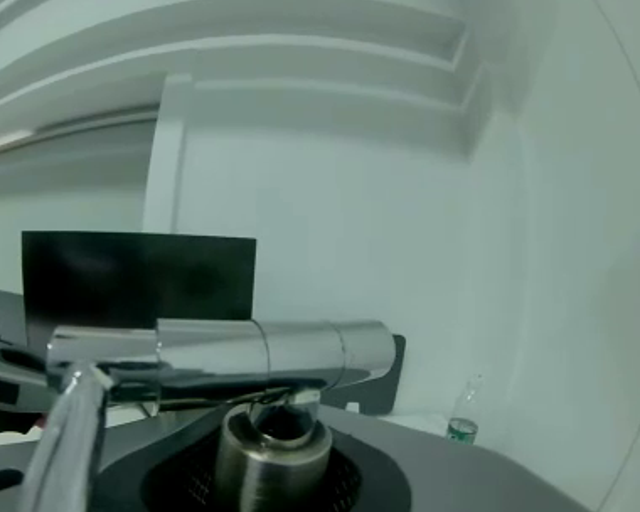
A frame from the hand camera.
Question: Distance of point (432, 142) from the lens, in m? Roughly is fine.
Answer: The depth is 0.75 m.

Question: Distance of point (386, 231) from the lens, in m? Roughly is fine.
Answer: The depth is 0.72 m.

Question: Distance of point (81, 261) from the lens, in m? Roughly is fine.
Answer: The depth is 0.39 m.

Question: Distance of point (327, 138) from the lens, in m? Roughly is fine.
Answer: The depth is 0.71 m.

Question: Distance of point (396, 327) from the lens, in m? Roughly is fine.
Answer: The depth is 0.72 m.

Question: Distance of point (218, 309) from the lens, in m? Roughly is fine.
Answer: The depth is 0.46 m.

